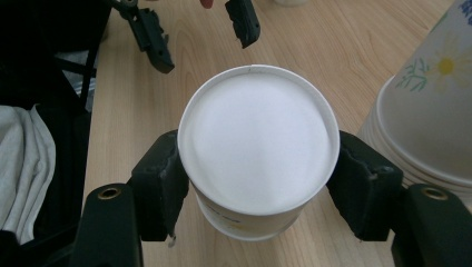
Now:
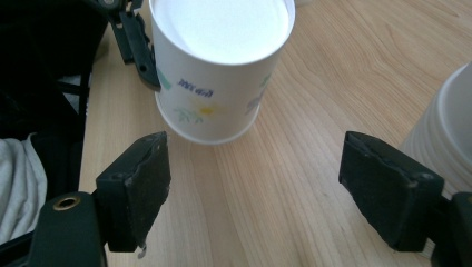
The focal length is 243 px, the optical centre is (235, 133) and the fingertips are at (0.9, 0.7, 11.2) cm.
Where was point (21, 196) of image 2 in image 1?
[35, 156]
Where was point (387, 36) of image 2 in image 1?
[367, 40]
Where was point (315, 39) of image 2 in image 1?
[305, 38]
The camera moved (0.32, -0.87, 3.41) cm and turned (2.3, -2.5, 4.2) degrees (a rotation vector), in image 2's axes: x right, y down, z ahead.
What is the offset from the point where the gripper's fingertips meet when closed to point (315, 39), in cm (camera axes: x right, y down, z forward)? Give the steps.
Same point in image 1: (305, 38)
Lens distortion: small
Without the rotation = (305, 38) rotated by (-2.3, 2.5, -4.2) degrees = (309, 43)
Parallax in x = 309 − 315 = -6 px, too small to triangulate
Depth by eye ≈ 27.0 cm
Right of the camera = (x − centre x) × depth ÷ focal length = (315 − 235) × 27.0 ÷ 243 = 8.9 cm
Down from the camera = (y − centre y) × depth ÷ focal length = (39 − 133) × 27.0 ÷ 243 = -10.4 cm
From the fingertips = (right, down, depth) − fingertips = (8.9, -10.4, 27.0) − (0.9, 0.7, 11.2) = (8.0, -11.1, 15.8) cm
Between the fingers? no
